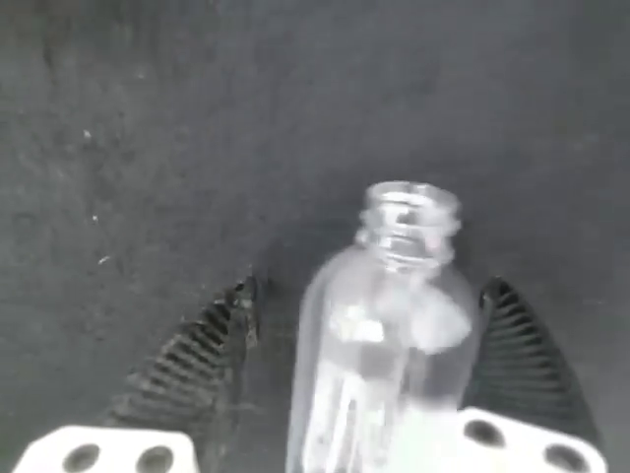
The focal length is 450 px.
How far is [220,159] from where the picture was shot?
0.11m

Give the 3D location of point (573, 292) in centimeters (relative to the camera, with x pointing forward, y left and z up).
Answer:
(12.6, -7.4, -1.7)

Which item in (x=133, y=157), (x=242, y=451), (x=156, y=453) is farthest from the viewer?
(x=242, y=451)

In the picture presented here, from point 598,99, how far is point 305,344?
0.307ft

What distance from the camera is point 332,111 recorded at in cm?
10.4

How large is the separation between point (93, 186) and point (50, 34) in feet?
0.11

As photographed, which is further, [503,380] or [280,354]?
[280,354]

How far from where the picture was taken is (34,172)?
0.11 meters

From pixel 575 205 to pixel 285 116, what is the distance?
0.252ft

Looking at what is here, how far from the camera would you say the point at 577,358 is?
13.5cm

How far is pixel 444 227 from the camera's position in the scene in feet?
0.36

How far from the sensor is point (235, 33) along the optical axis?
97 millimetres

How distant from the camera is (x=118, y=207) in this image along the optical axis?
0.11 m

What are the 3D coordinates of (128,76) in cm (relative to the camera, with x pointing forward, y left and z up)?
(10.0, 4.0, 3.4)

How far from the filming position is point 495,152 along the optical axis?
0.356 feet

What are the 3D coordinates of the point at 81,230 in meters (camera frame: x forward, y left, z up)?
(0.114, 0.058, 0.000)

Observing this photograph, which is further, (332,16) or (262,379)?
(262,379)

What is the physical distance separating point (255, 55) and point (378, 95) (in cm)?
2.9

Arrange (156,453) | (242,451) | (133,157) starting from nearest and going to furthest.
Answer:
(156,453) → (133,157) → (242,451)

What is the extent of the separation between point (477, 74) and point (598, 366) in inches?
3.86

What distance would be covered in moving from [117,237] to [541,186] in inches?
4.26

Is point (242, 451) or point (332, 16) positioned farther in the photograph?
point (242, 451)

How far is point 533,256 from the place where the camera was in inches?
4.75
